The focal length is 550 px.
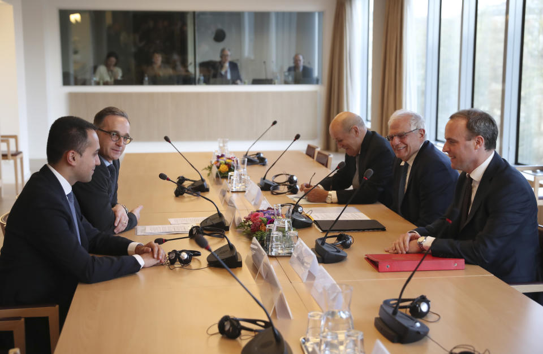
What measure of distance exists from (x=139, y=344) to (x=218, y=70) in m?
9.00

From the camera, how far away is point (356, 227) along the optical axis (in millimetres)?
2850

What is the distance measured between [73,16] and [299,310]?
30.6 feet

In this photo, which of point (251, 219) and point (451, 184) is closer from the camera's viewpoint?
point (251, 219)

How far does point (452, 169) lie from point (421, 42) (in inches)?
171

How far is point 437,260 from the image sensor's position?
2227 millimetres

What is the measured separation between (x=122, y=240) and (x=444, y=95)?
5.58 meters

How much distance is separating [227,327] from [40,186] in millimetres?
970

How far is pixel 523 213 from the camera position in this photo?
95.2 inches

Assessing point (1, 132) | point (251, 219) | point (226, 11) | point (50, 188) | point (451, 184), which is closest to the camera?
point (50, 188)

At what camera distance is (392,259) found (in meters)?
2.24

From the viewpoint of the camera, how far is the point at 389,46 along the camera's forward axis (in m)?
7.59

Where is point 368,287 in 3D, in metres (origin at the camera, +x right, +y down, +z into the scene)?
(0.36, 0.41, 2.04)

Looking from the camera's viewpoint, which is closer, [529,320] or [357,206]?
[529,320]

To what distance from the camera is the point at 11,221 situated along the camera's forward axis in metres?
2.12

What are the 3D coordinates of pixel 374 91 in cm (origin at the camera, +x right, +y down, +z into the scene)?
(157, -130, 838)

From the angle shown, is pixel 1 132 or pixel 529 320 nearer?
pixel 529 320

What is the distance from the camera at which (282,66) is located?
34.0 ft

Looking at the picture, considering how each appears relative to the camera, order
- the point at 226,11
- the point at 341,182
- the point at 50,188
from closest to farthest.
1. the point at 50,188
2. the point at 341,182
3. the point at 226,11

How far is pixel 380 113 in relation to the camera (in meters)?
8.01

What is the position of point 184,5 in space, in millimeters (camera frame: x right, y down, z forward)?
(-1580, -3108, 9945)

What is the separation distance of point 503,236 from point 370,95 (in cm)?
770

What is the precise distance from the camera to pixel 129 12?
9.87 meters
